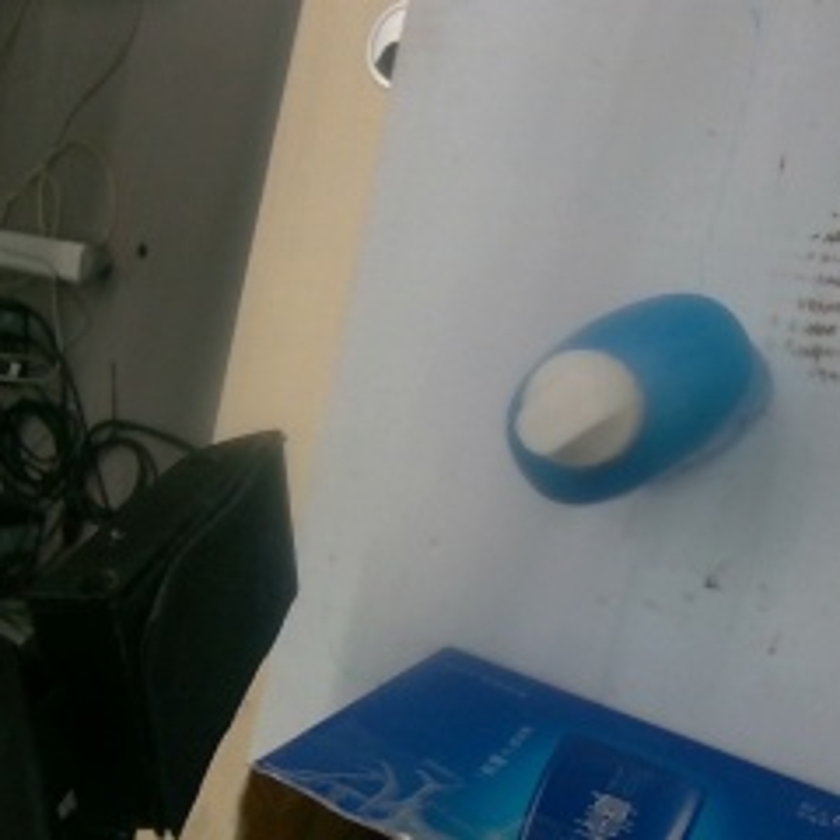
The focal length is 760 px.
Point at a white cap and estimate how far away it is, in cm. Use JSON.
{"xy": [575, 404], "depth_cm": 20.9}
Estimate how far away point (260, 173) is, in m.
1.278
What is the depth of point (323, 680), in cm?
46.2
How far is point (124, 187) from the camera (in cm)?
138.0
